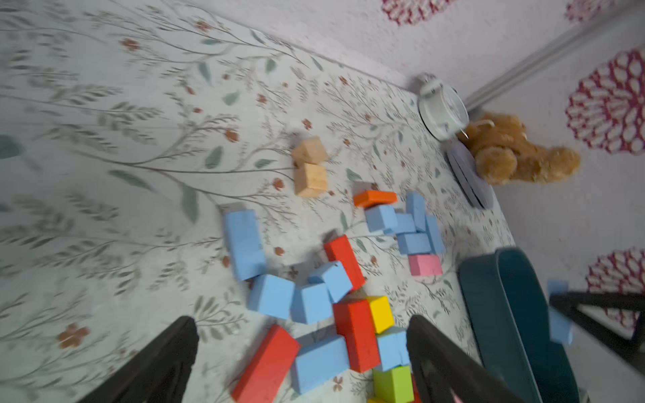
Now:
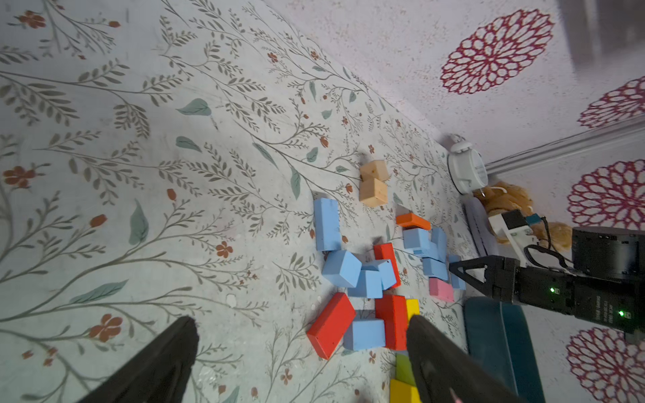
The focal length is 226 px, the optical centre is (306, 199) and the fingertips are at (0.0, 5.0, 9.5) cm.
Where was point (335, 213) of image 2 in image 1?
[253, 227]
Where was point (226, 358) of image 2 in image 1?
out of view
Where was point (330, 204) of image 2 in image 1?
[244, 217]
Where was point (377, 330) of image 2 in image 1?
[335, 353]
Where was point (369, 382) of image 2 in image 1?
out of view
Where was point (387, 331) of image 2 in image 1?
[349, 350]
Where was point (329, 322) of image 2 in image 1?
[259, 371]
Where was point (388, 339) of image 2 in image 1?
[352, 359]
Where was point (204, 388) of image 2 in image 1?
out of view
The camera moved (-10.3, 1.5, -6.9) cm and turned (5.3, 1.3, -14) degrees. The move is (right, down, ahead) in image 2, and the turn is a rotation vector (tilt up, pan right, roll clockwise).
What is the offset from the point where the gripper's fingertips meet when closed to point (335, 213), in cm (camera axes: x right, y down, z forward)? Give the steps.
Match in image 1: (253, 227)
Lens distortion: small
Corrected for the turn = (253, 227) rotated by (-5.3, -1.3, 14) degrees = (239, 234)
Disparity in x = 239 − 335 = -96 px
Pixels from centre = 239 − 306 = -67 px
Depth = (focal length × move right − pixels from centre × move ahead) / disparity = (226 × (-10.3) − (-67) × (-6.9)) / (-96) = (-2327.8 − 462.3) / (-96) = -2790.1 / (-96) = 29.1 cm
Right of the camera = (x − centre x) × depth / focal length = (335 − 306) × 29.1 / 226 = 3.7 cm
Down from the camera = (y − centre y) × depth / focal length = (213 − 199) × 29.1 / 226 = 1.8 cm
Offset = (right, down, depth) − fingertips = (3.7, 1.8, 29.1) − (0.0, 5.0, 9.5) = (3.7, -3.2, 19.6) cm
If I closed now, would that point be between the fingertips? no
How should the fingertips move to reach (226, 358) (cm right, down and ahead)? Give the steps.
Match in image 1: out of view, so can't triangulate
Depth ≈ 18.9 cm
Right of the camera ≈ -6.6 cm
Down from the camera ≈ 12.5 cm
Offset = (right, down, depth) − fingertips = (-6.6, 12.5, 18.9) − (0.0, 5.0, 9.5) = (-6.6, 7.5, 9.4) cm
If I closed now, would that point be between the fingertips? no
